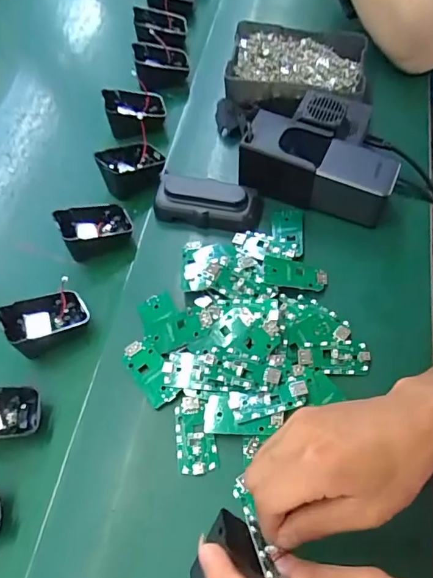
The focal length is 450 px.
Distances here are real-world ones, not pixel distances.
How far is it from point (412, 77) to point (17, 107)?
50.8cm

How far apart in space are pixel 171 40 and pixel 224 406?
0.51m

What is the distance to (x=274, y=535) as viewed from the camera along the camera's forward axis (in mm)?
246

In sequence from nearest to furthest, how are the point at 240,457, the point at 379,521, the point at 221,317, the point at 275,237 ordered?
the point at 379,521
the point at 240,457
the point at 221,317
the point at 275,237

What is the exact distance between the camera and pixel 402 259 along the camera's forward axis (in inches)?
17.41

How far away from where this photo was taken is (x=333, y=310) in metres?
0.42

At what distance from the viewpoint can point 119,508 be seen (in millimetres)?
333

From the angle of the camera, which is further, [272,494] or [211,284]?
[211,284]

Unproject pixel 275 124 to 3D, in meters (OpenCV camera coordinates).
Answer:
(0.064, -0.160, 0.482)

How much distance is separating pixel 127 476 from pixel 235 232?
26.2cm

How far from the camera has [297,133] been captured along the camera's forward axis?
0.48 metres

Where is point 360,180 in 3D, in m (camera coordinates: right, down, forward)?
(0.142, -0.101, 0.445)

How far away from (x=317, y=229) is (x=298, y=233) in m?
0.02

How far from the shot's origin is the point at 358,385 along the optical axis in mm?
377

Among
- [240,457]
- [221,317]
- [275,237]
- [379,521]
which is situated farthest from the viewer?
[275,237]

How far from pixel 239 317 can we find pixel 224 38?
569mm

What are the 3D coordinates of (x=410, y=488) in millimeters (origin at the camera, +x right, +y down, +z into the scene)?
(113, 116, 236)

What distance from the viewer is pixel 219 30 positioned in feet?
2.56

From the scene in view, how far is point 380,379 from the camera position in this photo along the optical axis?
1.233 ft

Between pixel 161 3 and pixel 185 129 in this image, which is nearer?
pixel 185 129

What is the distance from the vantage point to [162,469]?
0.35 metres

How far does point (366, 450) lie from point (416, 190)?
0.35 m
